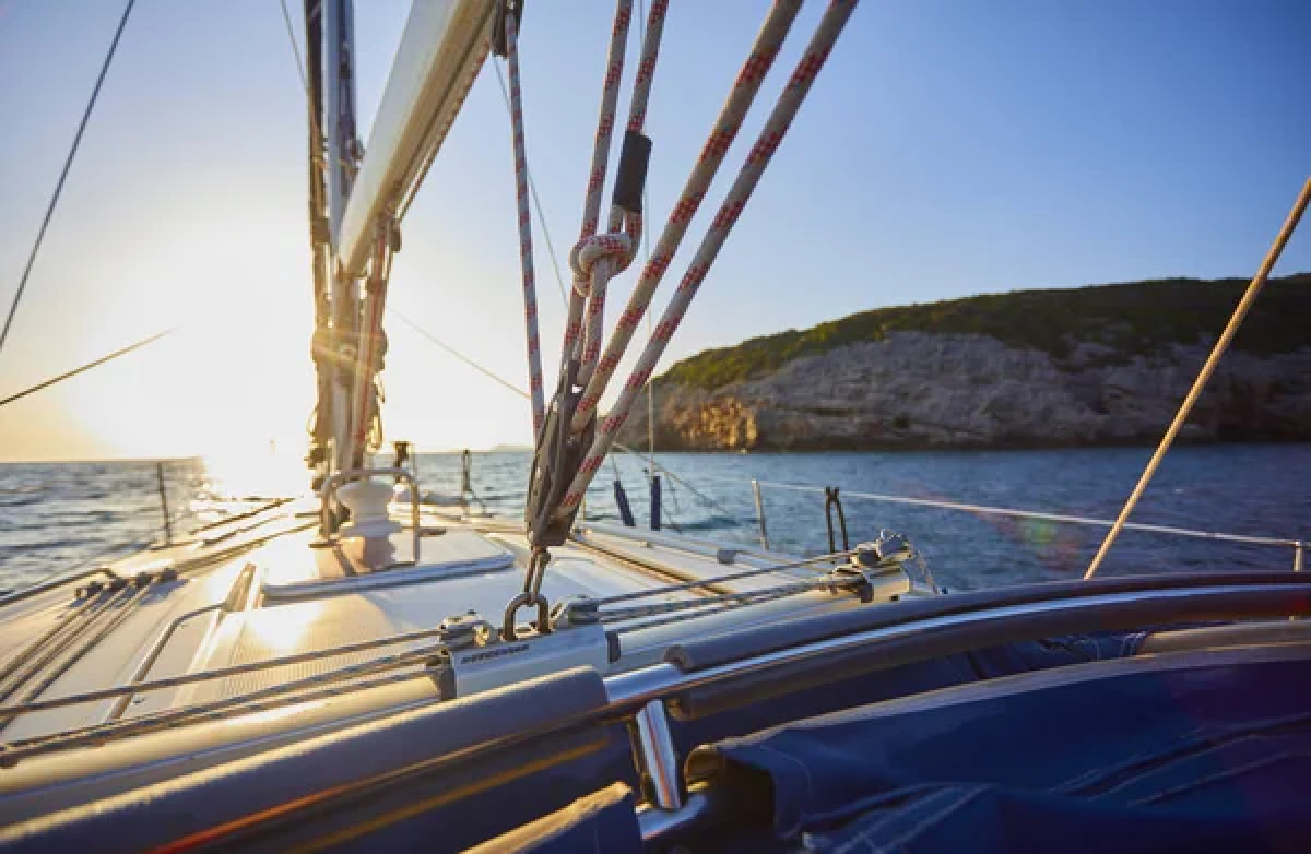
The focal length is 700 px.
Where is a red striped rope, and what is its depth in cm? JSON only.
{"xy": [523, 217], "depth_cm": 99.5}
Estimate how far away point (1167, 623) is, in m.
0.828
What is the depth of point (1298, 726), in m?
0.720
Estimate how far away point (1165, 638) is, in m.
0.842
